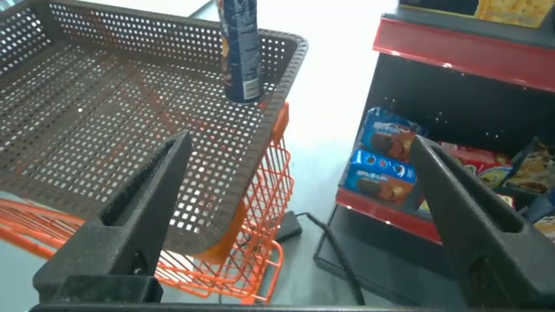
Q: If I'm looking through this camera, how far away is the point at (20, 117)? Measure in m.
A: Roughly 0.438 m.
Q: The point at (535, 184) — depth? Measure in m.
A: Roughly 0.665 m.
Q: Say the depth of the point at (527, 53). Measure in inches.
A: Roughly 12.5 in.
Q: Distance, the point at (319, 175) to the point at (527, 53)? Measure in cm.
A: Roughly 113.7 cm.
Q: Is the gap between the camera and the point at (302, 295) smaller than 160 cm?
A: Yes.
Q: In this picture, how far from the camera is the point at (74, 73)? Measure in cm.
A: Roughly 50.4 cm.
